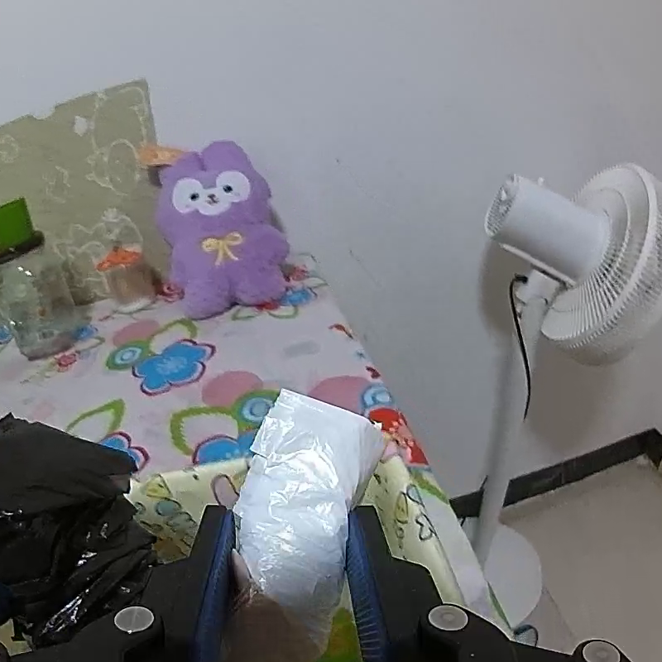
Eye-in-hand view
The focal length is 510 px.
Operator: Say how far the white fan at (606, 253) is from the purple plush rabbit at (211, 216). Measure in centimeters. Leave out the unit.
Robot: 48
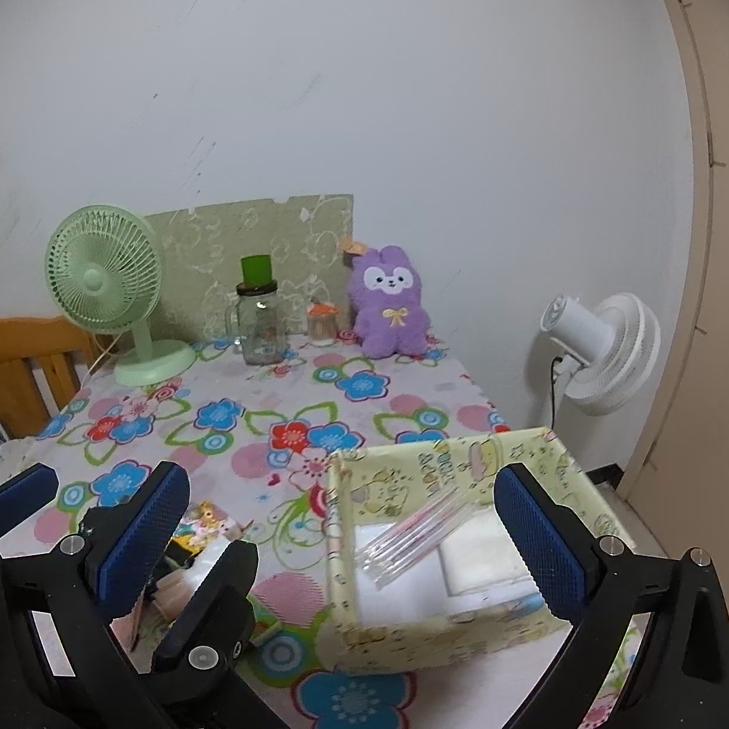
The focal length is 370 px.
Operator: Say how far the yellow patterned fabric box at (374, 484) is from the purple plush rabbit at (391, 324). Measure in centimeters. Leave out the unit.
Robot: 38
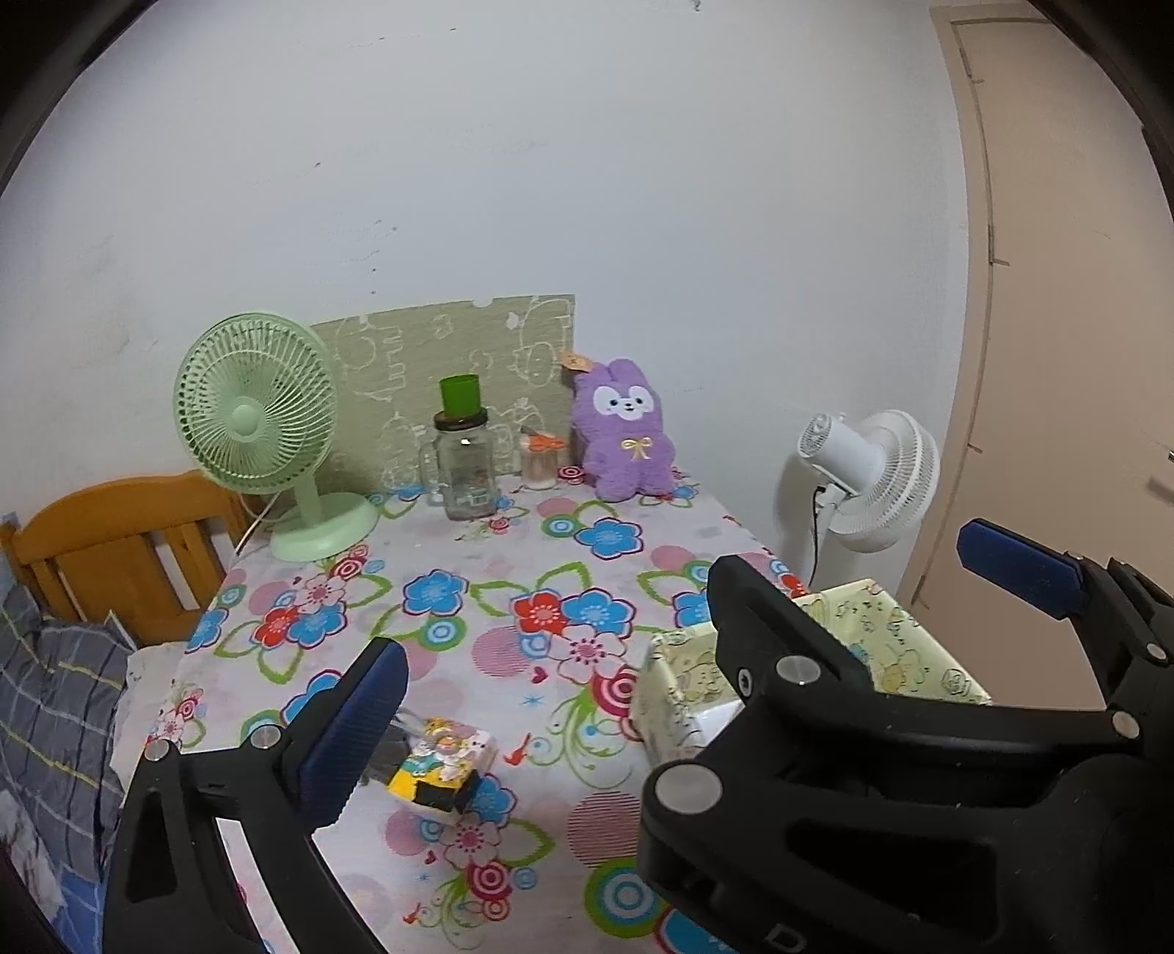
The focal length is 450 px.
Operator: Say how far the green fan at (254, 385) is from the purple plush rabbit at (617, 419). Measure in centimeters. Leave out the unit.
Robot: 47
